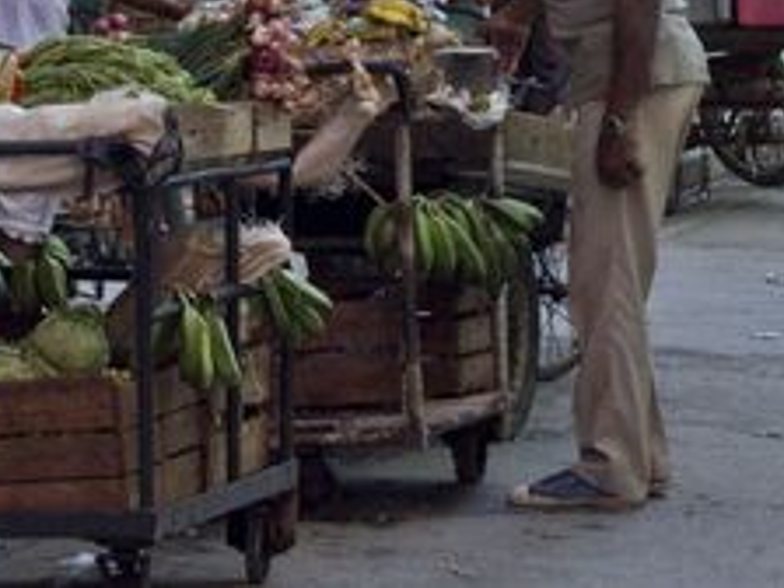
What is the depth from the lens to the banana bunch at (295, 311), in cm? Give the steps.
Opposite edges: (260, 278), (324, 332)
Physical size across the view ≈ 17.3 cm
Size in pixels = √((324 - 260)² + (332 - 278)²) = 84 px
Focal length ≈ 4450 px
Depth = focal length · physical size / size in pixels = 4450 · 17.3 / 84 = 916.5 cm
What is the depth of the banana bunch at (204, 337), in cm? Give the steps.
Opposite edges: (190, 293), (214, 391)
Physical size across the view ≈ 19.5 cm
Size in pixels = √((214 - 190)² + (391 - 293)²) = 101 px
Depth = focal length · physical size / size in pixels = 4450 · 19.5 / 101 = 859.2 cm
